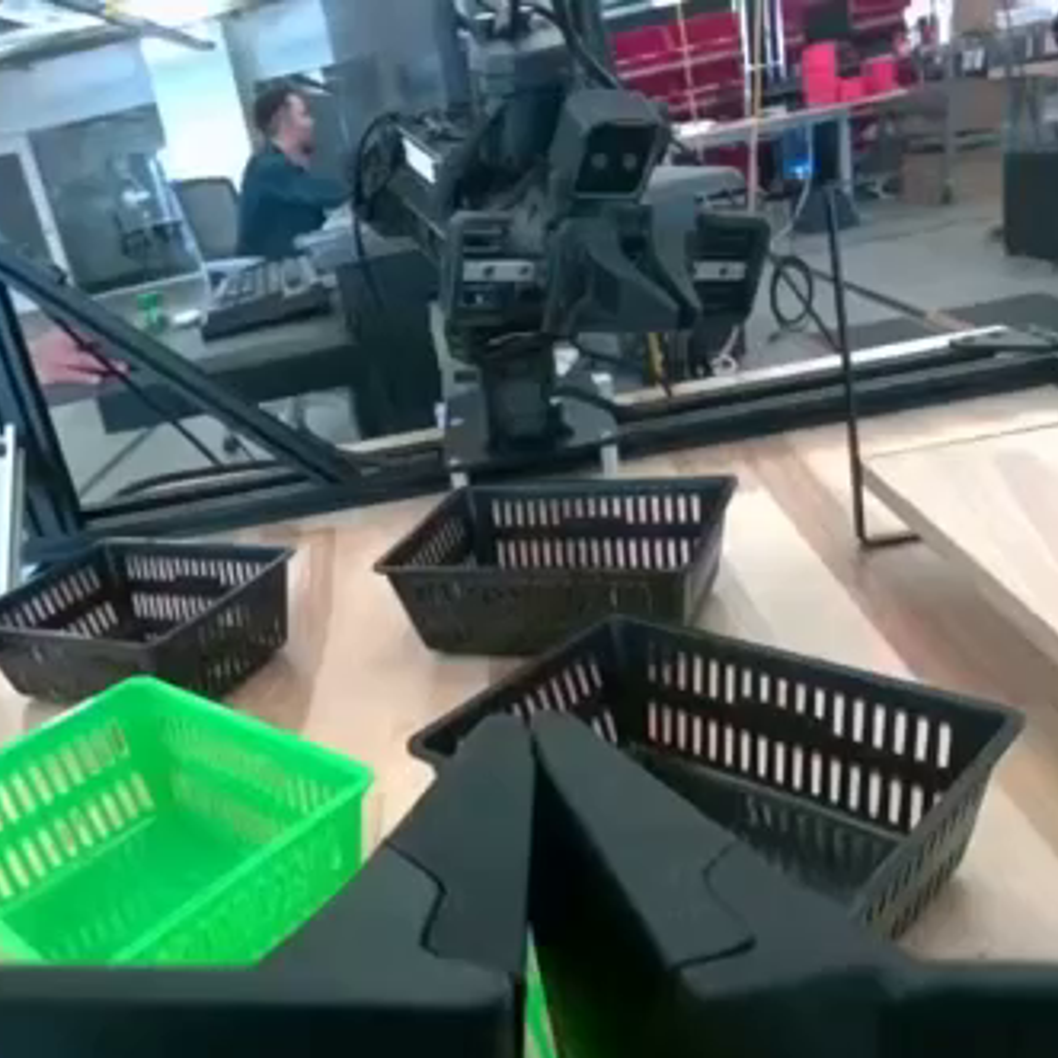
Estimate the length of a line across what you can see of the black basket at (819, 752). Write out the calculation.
Actual span ≈ 15.3 cm
Opposite edges: (529, 665), (969, 830)
Span in the image = √((969 − 529)² + (830 − 665)²) = 470 px
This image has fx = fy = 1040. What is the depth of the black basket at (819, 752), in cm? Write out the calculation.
Depth = focal length × actual span ÷ span in the image = 1040 × 15.3 ÷ 470 = 33.9 cm
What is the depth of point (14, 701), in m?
0.581
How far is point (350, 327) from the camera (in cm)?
119.5
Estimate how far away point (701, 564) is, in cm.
48.2
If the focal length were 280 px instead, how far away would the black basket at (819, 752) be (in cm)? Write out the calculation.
Depth = focal length × actual span ÷ span in the image = 280 × 15.3 ÷ 470 = 9.1 cm
